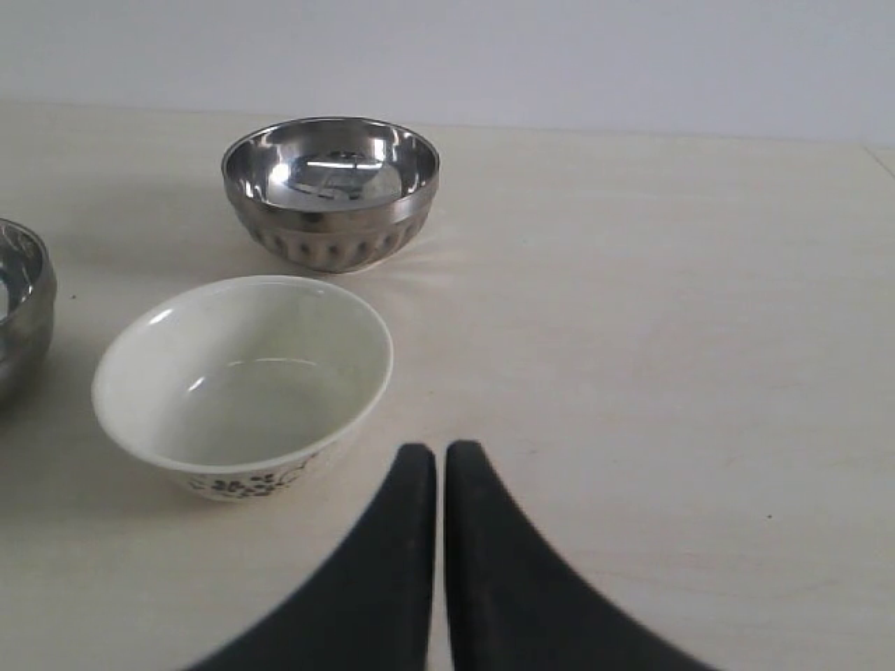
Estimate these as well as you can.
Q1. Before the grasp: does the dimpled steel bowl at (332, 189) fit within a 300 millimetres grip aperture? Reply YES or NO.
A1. YES

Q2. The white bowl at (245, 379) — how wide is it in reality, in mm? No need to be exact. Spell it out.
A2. one hundred twenty-seven millimetres

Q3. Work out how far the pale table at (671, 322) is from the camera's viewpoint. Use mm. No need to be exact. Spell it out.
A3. four hundred thirty-one millimetres

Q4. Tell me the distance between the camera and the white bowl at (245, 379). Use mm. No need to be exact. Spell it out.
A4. three hundred sixty-seven millimetres

